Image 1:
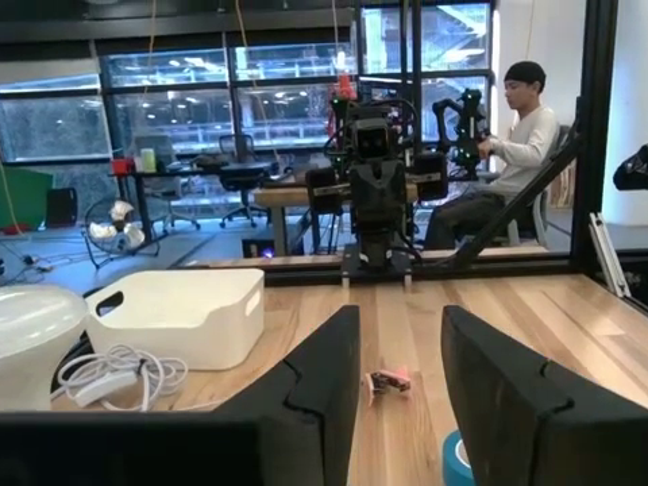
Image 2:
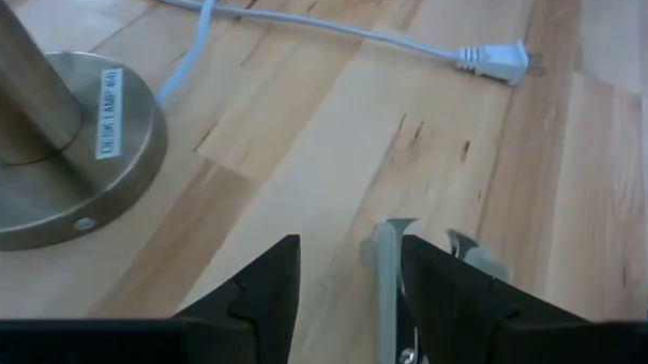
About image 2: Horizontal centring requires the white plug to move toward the left.
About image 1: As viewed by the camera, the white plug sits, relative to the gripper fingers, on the left.
